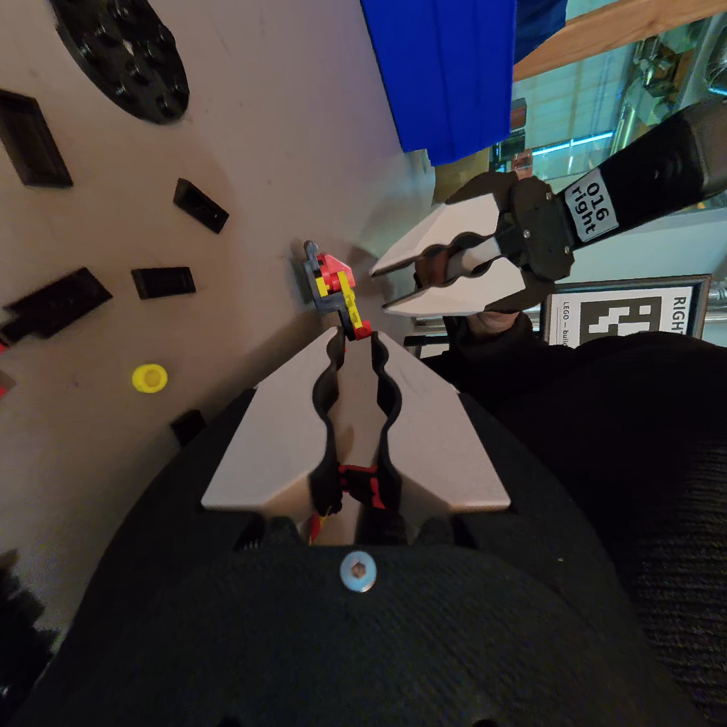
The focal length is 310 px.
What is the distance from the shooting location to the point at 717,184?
147 millimetres

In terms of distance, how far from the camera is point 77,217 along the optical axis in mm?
71

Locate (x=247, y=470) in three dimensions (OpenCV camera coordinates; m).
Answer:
(-0.027, 0.025, 0.071)

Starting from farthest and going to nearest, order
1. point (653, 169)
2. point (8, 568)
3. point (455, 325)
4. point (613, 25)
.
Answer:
point (613, 25), point (455, 325), point (653, 169), point (8, 568)

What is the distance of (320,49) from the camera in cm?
17.0

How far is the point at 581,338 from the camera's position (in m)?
0.75

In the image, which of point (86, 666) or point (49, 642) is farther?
point (49, 642)

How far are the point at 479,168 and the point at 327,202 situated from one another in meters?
4.51

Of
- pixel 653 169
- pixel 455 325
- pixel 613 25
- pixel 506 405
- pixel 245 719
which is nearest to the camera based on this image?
pixel 245 719

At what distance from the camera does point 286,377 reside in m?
0.10

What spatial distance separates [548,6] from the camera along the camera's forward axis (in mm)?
1203

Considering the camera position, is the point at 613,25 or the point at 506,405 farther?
the point at 613,25

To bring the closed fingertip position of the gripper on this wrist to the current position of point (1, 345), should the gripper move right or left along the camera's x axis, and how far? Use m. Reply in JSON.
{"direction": "left", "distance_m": 0.067}

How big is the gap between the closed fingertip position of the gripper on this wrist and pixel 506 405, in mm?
244

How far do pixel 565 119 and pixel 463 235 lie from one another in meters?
6.48

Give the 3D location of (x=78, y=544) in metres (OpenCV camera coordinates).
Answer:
(-0.066, 0.042, 0.071)

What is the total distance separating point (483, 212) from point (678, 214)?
3.34 metres

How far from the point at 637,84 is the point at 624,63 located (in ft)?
1.53

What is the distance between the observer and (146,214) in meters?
0.09

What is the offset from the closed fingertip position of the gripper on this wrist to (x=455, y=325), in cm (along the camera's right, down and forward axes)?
(11.3, -3.3, 22.3)

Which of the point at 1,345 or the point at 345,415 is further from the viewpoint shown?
the point at 345,415

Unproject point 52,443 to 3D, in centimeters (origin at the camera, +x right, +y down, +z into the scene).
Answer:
(-6.8, 1.8, 6.7)

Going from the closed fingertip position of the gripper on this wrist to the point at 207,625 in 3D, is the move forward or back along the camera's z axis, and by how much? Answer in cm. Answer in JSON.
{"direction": "back", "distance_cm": 10.8}

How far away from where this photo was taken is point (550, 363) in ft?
1.20

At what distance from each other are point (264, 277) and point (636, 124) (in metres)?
6.08

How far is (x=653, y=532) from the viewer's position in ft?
0.60

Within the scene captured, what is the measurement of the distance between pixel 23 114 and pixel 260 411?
0.08m
